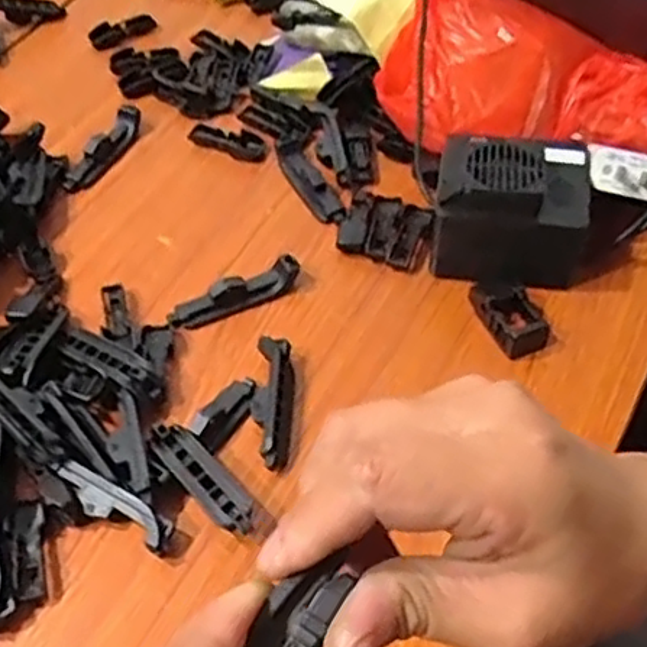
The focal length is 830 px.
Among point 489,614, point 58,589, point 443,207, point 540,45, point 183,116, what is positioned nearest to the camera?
point 489,614

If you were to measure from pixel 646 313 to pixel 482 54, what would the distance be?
17.2cm

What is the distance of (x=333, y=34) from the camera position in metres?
0.583

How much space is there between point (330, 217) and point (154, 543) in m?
0.230

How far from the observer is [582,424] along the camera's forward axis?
41.9cm

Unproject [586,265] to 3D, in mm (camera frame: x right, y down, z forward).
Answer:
(141, -30, 461)

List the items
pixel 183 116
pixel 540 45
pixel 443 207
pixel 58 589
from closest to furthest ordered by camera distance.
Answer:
1. pixel 58 589
2. pixel 443 207
3. pixel 540 45
4. pixel 183 116

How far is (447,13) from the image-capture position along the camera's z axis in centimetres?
50.3

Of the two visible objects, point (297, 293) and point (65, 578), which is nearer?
point (65, 578)

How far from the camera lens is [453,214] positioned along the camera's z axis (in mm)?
436

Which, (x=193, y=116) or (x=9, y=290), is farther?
(x=193, y=116)

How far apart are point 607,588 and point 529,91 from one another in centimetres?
35.2

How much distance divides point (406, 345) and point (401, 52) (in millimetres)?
197

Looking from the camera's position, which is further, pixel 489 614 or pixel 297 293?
pixel 297 293

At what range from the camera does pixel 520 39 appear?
0.490 meters

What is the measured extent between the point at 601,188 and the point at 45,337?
30.6 centimetres

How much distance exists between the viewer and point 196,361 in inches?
17.01

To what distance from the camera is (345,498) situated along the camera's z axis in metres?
0.189

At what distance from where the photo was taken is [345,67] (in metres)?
0.606

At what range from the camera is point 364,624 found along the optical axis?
19.4 centimetres

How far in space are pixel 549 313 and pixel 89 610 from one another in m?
0.279

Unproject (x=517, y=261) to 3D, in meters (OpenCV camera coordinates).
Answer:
(0.103, -0.033, 0.456)

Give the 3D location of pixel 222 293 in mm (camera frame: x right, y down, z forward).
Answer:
(-55, -16, 450)
